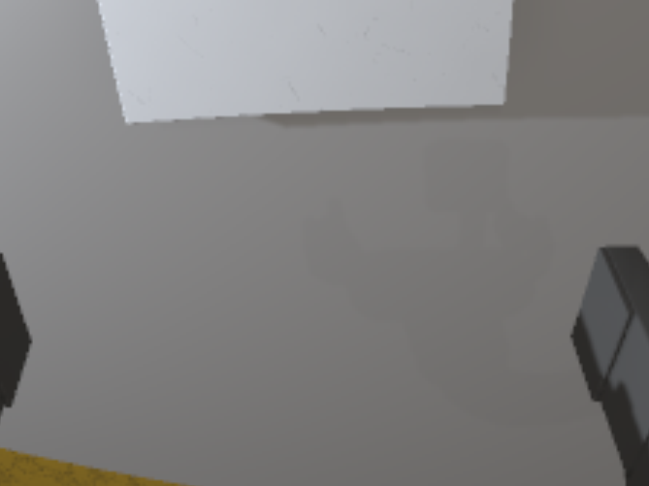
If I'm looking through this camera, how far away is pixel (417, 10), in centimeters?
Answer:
I'd say 35.6 cm.
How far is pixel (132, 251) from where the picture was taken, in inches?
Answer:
Depth: 20.7 in.
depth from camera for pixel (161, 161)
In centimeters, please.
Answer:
47.5 cm.
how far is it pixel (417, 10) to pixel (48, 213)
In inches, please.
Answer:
Estimated: 11.3 in.
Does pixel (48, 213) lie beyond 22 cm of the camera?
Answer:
yes
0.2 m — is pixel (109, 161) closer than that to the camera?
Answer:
no
